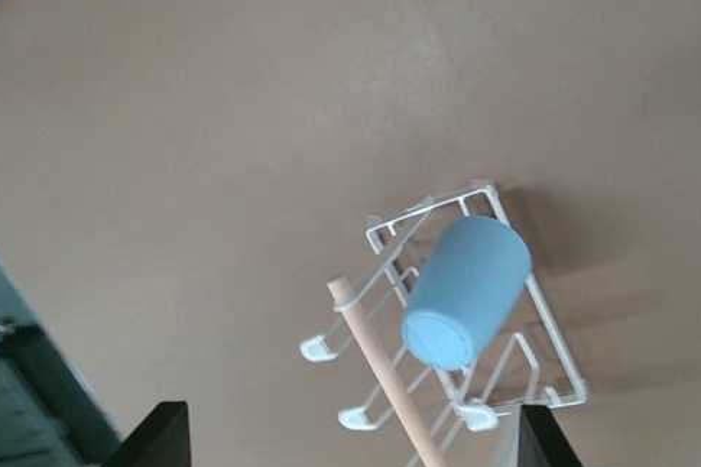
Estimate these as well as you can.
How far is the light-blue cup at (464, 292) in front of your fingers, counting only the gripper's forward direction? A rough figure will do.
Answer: 0.21m
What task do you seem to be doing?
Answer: I seem to be placing a cup on a rack or picking it up from there.
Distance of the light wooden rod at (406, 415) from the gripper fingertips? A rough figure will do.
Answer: 0.24m
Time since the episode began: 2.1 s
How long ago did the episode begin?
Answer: 2.1 s ago
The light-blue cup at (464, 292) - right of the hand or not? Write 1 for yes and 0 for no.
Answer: 1
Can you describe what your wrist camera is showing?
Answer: A light-blue cup rests on a white wire rack with a light wooden rod beside it, on a plain brownish surface, with dark gripper fingers at the bottom edge.
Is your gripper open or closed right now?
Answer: It is open.
